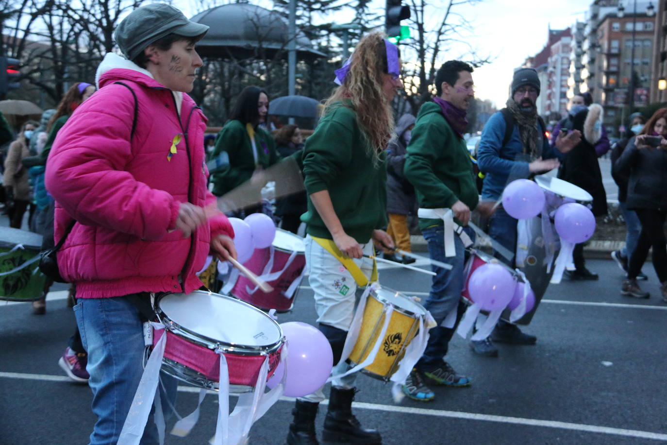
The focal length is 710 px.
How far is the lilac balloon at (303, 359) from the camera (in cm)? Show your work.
Edge pixels: (299, 321), (299, 397)
True size ≈ 29.8 cm
Size in pixels = 397 − 321 = 76 px
Distance from the camera = focal length × true size ÷ size in pixels = 710 × 29.8 ÷ 76 = 278.4 cm
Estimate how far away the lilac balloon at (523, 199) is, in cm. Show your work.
Edge pixels: (501, 199), (545, 199)
True size ≈ 29.5 cm
Size in pixels = 545 − 501 = 44 px
Distance from the camera = focal length × true size ÷ size in pixels = 710 × 29.5 ÷ 44 = 476.0 cm
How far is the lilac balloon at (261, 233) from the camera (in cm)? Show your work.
Edge pixels: (256, 213), (268, 247)
True size ≈ 24.5 cm
Size in pixels = √((268 − 256)² + (247 − 213)²) = 36 px
Distance from the camera = focal length × true size ÷ size in pixels = 710 × 24.5 ÷ 36 = 483.2 cm
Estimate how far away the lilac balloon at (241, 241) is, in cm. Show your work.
Edge pixels: (235, 217), (243, 264)
True size ≈ 30.5 cm
Size in pixels = √((243 − 235)² + (264 − 217)²) = 48 px
Distance from the camera = focal length × true size ÷ size in pixels = 710 × 30.5 ÷ 48 = 451.1 cm
